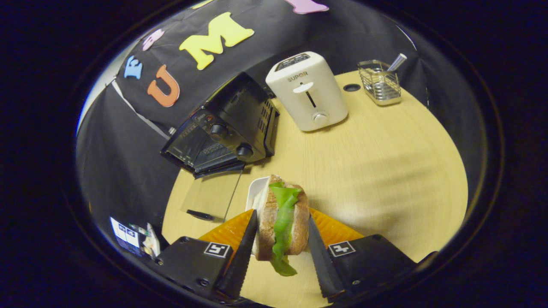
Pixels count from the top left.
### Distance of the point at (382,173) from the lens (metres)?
Roughly 0.162 m

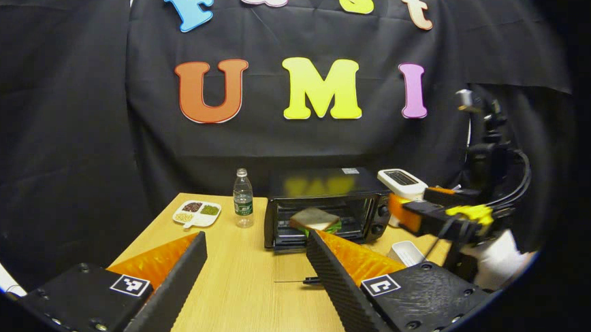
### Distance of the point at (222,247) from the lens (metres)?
Roughly 0.536 m

